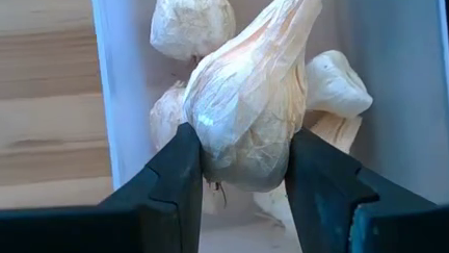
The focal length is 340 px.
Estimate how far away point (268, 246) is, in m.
0.186
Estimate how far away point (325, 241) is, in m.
0.072
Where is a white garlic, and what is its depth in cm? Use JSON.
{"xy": [246, 96], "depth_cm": 9.3}
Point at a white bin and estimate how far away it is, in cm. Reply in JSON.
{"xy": [369, 7], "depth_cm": 17.4}
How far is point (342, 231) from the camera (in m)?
0.065
